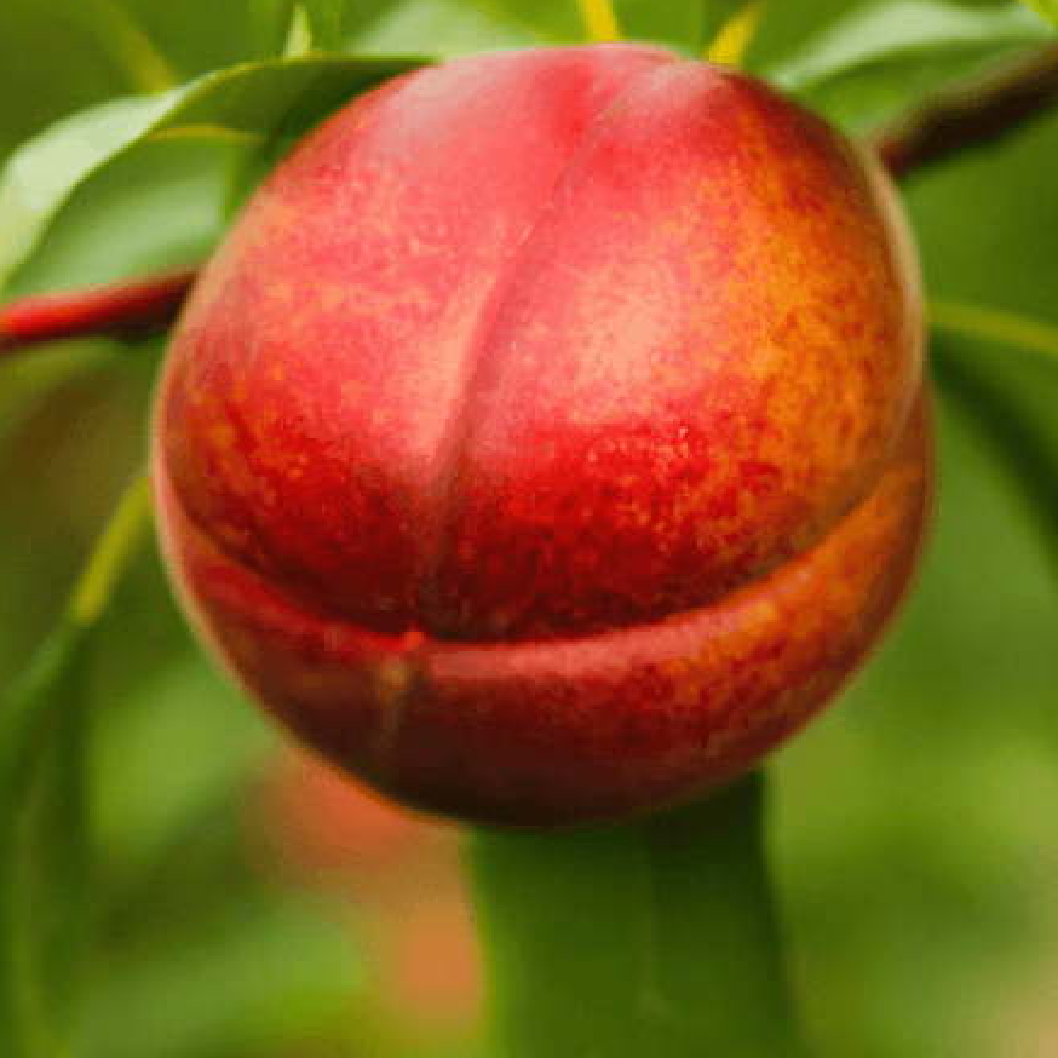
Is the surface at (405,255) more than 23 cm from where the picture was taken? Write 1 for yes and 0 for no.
0
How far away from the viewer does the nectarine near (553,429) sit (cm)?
About 14.7 cm.
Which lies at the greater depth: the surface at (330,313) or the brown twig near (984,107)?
The brown twig near (984,107) is the more distant one.
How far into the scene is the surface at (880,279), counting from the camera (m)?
Roughly 0.158 m.
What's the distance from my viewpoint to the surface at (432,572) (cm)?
That's 15.1 cm.
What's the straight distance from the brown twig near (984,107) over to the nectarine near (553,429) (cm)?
roughly 6.6 cm
